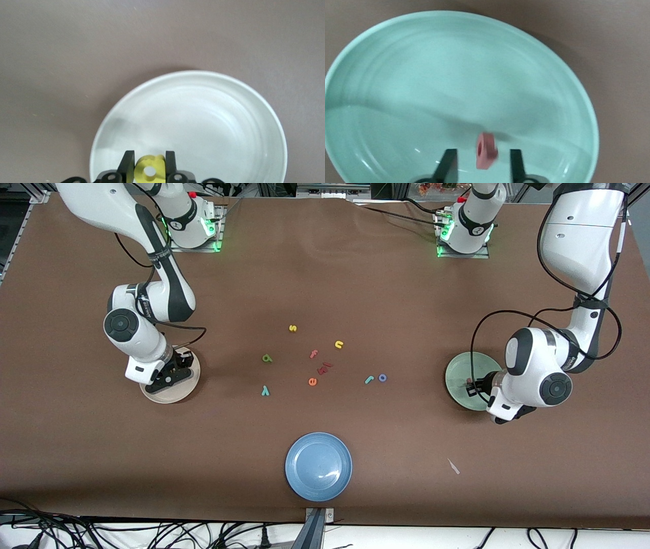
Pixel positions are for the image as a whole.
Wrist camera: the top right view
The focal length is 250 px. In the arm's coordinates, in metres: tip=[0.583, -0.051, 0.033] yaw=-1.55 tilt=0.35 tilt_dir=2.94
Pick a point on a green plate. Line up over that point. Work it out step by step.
Green plate: pixel (385, 78)
Spot straight below the gripper: (486, 144)
Error right in the picture: about -0.072 m
Error up in the picture: about 0.044 m
Picture right, in the arm's axes = (cos(yaw), sin(yaw)) = (cos(-1.55), sin(-1.55)) = (0.021, -1.000)
Picture up, in the arm's axes = (-sin(yaw), cos(yaw)) = (1.000, 0.021)
Move = error right * picture right + error up * picture up = -0.072 * (0.021, -1.000) + 0.044 * (1.000, 0.021) = (0.042, 0.073) m
Goal = tip + move = (0.583, -0.051) + (0.042, 0.073) = (0.625, 0.022) m
Distance to move = sqrt(0.042^2 + 0.073^2) = 0.084 m
Already lined up (within 0.02 m)? 0.084 >= 0.02, so no
